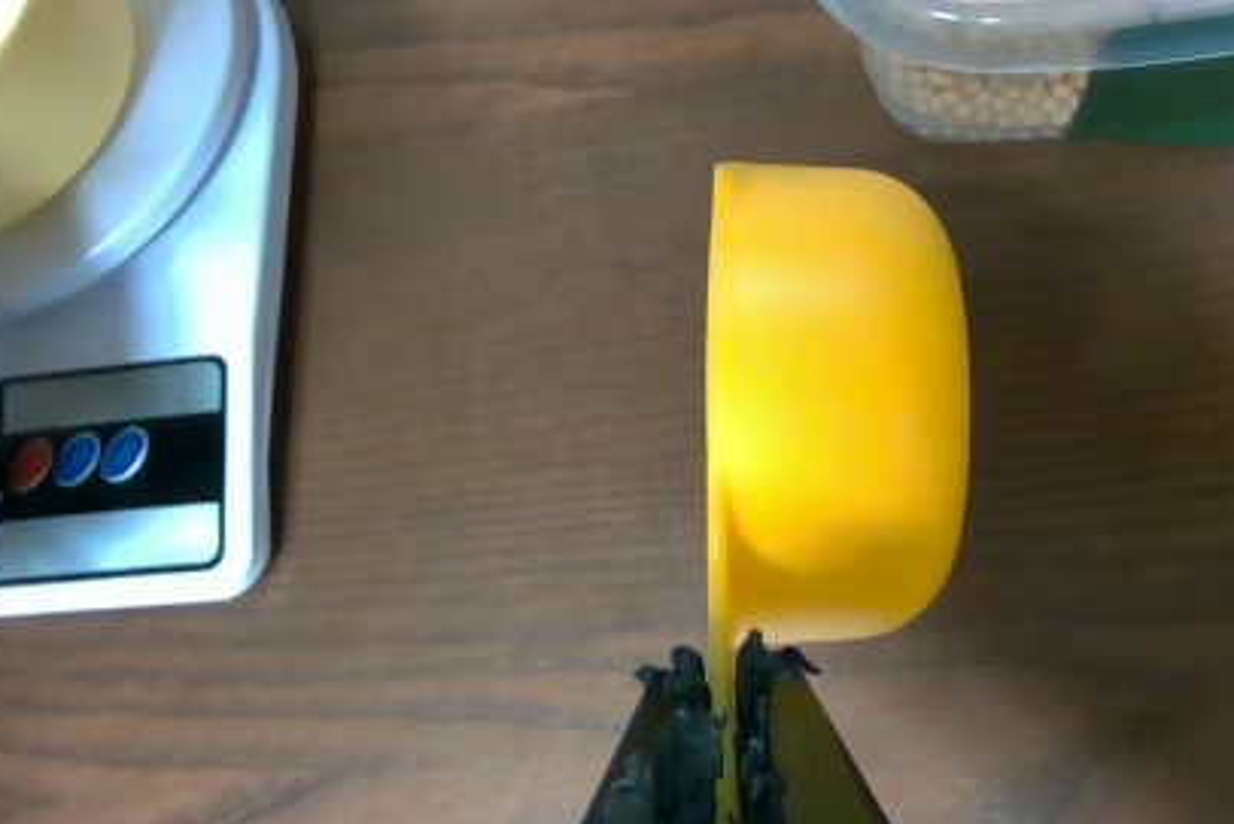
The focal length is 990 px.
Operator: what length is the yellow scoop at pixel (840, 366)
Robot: The span of the yellow scoop at pixel (840, 366) along its longest direction is 5.5 centimetres.
